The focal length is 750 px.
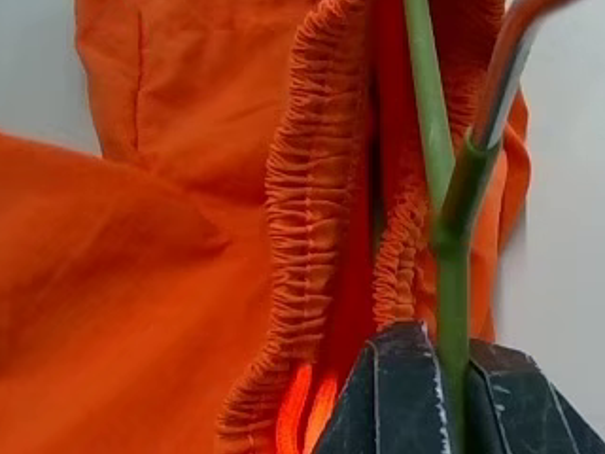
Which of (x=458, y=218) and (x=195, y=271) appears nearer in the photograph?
(x=458, y=218)

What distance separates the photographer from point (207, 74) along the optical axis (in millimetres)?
325

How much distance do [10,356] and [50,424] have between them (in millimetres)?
28

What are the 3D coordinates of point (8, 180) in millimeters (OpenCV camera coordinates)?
(-105, -16, 286)

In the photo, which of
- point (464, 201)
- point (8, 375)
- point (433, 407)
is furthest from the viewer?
point (8, 375)

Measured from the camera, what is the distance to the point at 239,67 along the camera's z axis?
32.8cm

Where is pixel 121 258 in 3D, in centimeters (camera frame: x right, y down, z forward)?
(-6.4, 1.2, 27.7)

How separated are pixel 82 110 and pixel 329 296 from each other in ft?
0.769

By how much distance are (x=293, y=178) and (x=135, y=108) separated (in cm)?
20.6

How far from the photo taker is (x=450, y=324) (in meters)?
0.085

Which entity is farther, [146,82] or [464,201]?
[146,82]

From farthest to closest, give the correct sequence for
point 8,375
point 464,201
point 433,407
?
1. point 8,375
2. point 464,201
3. point 433,407

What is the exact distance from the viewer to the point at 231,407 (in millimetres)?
128

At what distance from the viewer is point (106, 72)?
0.324 m

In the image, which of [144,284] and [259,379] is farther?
[144,284]

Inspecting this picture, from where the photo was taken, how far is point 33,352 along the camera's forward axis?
0.854 ft

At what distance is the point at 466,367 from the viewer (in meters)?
0.079

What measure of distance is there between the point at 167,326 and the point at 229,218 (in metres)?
0.050

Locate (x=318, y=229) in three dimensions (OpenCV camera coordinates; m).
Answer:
(0.003, 0.001, 0.123)

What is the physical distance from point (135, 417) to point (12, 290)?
2.41 inches

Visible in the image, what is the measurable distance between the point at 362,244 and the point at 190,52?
0.723 ft

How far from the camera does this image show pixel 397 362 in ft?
0.251

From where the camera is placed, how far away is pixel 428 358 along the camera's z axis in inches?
3.04
